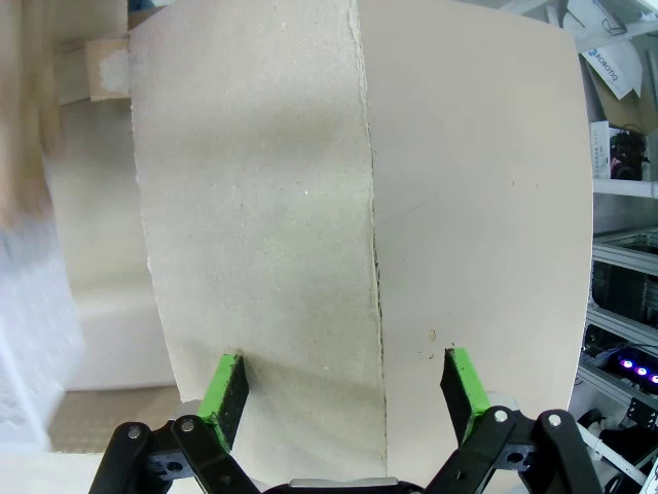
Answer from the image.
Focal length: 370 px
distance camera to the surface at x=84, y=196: 264 mm
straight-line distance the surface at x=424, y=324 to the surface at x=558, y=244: 149 mm
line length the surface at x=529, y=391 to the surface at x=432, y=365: 121 mm
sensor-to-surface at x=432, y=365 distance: 309 mm
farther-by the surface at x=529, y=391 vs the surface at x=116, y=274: 45 mm
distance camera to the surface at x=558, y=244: 299 mm
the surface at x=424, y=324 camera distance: 301 mm
